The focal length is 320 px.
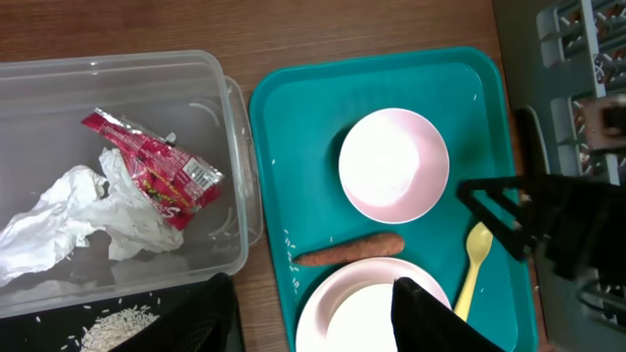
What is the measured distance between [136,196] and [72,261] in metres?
0.104

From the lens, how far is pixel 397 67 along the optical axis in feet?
1.247

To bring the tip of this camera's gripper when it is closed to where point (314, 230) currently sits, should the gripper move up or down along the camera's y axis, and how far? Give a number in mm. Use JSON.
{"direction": "down", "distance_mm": 27}

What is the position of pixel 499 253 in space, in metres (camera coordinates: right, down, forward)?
(0.234, 0.097, 0.402)

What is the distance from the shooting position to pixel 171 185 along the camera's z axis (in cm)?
31.9

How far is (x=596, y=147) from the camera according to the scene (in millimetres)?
227

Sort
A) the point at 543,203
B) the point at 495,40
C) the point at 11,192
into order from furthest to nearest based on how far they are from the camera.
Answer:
the point at 495,40 > the point at 11,192 > the point at 543,203

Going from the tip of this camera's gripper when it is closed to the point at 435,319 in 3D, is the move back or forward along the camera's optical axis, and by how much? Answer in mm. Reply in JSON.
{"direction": "back", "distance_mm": 28}

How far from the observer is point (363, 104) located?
1.235 feet

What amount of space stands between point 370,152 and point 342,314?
0.192 m

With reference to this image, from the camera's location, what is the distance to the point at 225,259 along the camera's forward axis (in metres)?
0.343

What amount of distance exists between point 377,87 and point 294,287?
254 millimetres

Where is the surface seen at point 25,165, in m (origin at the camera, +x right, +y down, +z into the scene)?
(-0.299, -0.012, 0.325)

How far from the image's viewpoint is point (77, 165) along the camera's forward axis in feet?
1.022

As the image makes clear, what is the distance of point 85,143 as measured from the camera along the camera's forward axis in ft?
1.091

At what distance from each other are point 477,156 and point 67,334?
510 mm

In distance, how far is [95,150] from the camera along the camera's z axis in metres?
0.333

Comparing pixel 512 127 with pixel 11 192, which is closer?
pixel 11 192

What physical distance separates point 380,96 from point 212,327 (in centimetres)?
34.6

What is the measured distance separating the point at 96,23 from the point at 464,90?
42.8cm

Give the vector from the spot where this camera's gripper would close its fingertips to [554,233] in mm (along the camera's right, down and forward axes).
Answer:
(169, 5, 126)

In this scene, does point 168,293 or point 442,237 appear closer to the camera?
point 168,293

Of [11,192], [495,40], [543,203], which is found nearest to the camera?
[543,203]

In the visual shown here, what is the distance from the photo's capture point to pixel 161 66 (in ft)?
0.843

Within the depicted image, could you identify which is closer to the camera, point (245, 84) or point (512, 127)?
point (245, 84)

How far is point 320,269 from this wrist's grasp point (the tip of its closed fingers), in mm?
283

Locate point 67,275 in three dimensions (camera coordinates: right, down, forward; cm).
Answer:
(-25.9, 10.2, 32.7)
